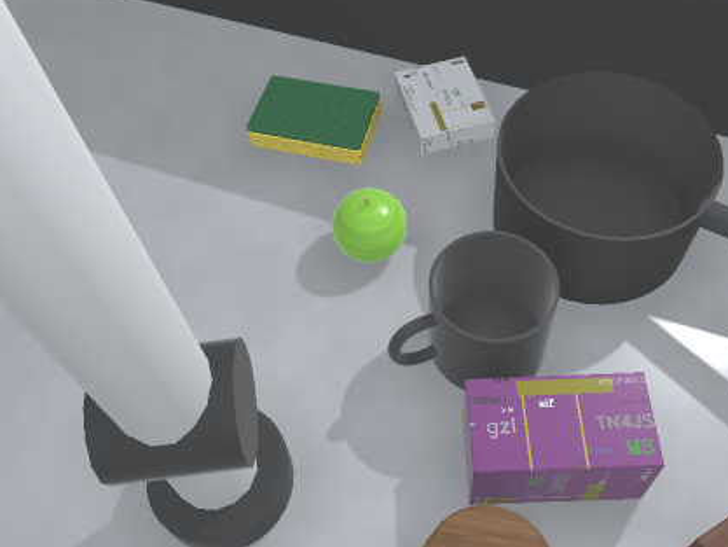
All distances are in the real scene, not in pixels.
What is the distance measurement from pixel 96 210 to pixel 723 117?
87.1cm

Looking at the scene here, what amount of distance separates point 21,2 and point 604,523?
2.643ft

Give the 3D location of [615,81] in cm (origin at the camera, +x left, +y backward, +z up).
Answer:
(-20.9, -64.0, 15.9)

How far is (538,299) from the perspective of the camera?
60.0 cm

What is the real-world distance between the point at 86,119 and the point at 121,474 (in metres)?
0.453

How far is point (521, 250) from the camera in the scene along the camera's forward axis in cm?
57.6

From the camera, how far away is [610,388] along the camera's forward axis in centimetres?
52.0

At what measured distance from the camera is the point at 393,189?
70.9 centimetres

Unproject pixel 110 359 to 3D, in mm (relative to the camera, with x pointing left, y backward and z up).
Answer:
(106, -339, -36)

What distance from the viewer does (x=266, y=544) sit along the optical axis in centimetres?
55.4

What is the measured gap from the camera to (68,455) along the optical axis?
0.599 m

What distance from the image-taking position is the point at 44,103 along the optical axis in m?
0.241

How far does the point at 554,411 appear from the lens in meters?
0.515

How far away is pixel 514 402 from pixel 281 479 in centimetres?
16.4

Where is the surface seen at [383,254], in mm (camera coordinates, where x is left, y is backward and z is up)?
(-16, -638, 16)

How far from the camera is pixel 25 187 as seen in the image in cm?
24.5
